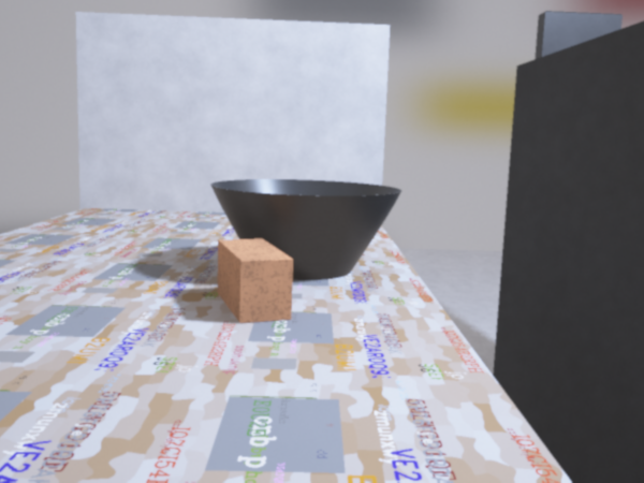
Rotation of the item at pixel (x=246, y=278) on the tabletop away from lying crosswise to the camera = 70 deg
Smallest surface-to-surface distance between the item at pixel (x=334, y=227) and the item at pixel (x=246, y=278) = 1.2 inches
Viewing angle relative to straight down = 80 deg
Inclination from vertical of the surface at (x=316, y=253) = 30 deg
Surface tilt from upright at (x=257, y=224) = 29 deg
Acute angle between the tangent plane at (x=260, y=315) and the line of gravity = 0 deg
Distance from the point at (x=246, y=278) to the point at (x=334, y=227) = 6.9 inches
